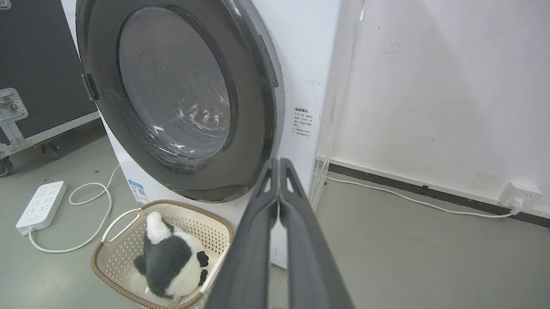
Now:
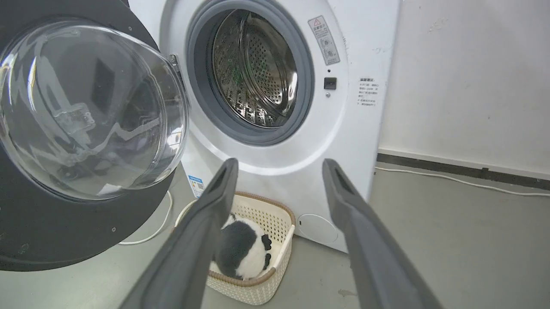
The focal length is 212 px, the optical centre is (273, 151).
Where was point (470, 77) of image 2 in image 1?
[419, 101]
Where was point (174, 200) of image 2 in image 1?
[114, 203]
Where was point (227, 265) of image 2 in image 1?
[157, 285]
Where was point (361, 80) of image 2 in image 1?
[296, 109]
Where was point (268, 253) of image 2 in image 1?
[204, 269]
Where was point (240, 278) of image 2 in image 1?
[171, 297]
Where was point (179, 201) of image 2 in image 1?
[119, 205]
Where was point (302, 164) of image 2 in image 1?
hidden
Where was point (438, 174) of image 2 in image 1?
[384, 188]
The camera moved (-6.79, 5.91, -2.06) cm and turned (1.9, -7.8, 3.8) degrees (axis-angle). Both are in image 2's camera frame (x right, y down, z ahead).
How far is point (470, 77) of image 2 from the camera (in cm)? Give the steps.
Match in image 1: (419, 101)
Lens distortion: too large to triangulate
Depth ≈ 66.9 cm
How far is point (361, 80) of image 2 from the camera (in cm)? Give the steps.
Match in image 1: (296, 109)
Lens distortion: small
Without the rotation = (296, 109) rotated by (-1.9, 7.8, -3.8) degrees = (323, 113)
Shift in x = 323 − 361 = -38 px
Pixels from centre = 323 − 273 = 50 px
Depth = (focal length × move right − pixels from centre × move ahead) ÷ shift = (212 × (-6.79) − 50 × (-2.06)) ÷ (-38) = (-1439.48 − (-103)) ÷ (-38) = -1336.48 ÷ (-38) = 35.2 cm
